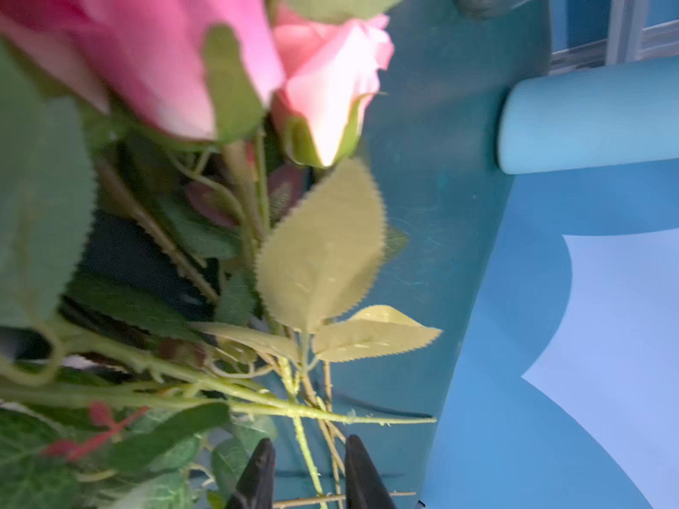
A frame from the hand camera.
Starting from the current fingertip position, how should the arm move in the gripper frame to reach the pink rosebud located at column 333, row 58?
Right: 0.008 metres, up: 0.106 metres, forward: 0.058 metres

